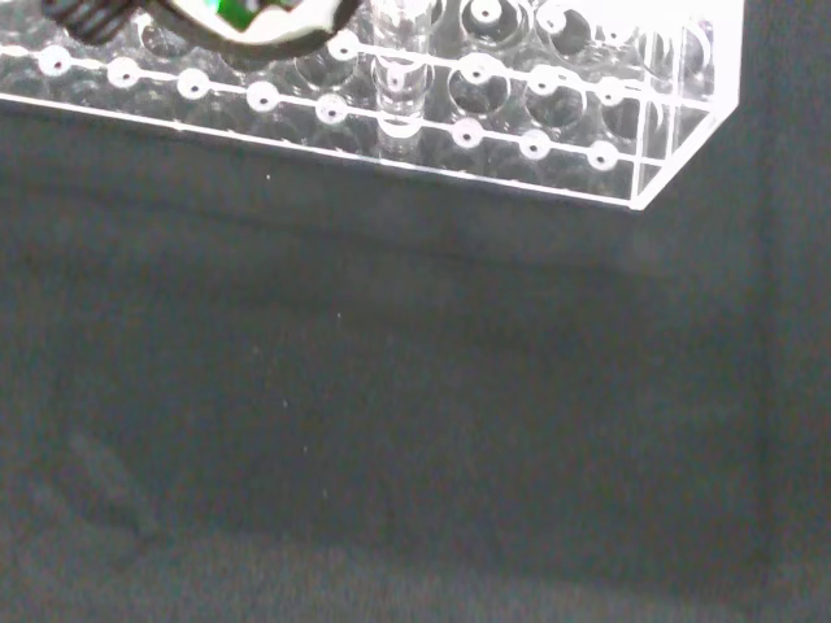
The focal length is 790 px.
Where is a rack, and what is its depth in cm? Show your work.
Location: (521, 129)
Edge pixels: (22, 105), (736, 105)
Size in pixels = 736 - 22 = 714 px
Actual size ≈ 22.8 cm
Depth = focal length × actual size / size in pixels = 790 × 22.8 / 714 = 25.2 cm
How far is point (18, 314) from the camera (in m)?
0.257
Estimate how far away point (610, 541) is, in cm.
25.1
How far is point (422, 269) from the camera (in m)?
0.269
